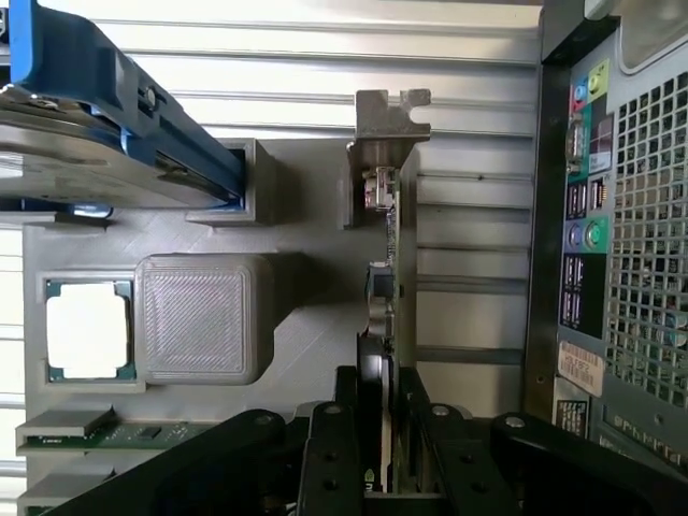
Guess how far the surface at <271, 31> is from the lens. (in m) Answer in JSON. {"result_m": 0.24}
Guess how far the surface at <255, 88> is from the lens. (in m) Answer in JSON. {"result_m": 0.24}
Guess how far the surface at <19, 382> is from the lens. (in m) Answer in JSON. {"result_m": 0.24}
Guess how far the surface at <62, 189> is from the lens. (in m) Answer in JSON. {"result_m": 0.16}
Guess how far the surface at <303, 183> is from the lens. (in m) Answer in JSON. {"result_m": 0.23}
